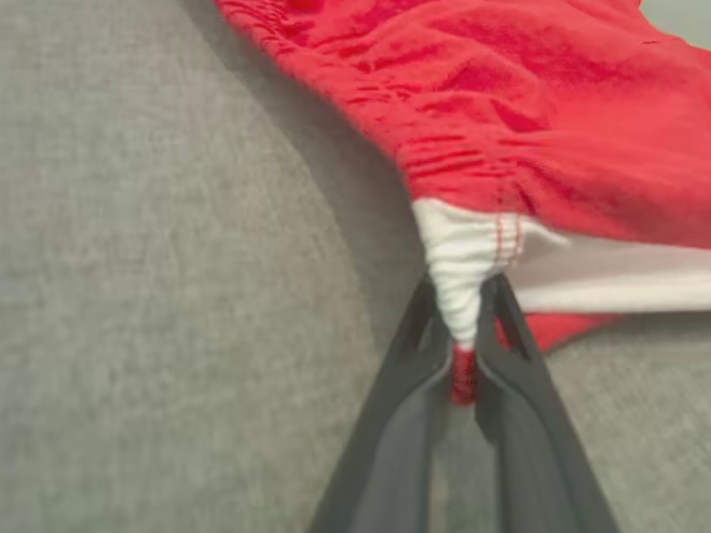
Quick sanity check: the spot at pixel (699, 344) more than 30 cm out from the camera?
No
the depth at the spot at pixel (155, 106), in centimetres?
13 cm
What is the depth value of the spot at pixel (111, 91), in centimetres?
13 cm
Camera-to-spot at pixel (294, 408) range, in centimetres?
9 cm
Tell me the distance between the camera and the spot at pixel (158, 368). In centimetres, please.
9 cm
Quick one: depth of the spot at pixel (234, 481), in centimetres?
8 cm
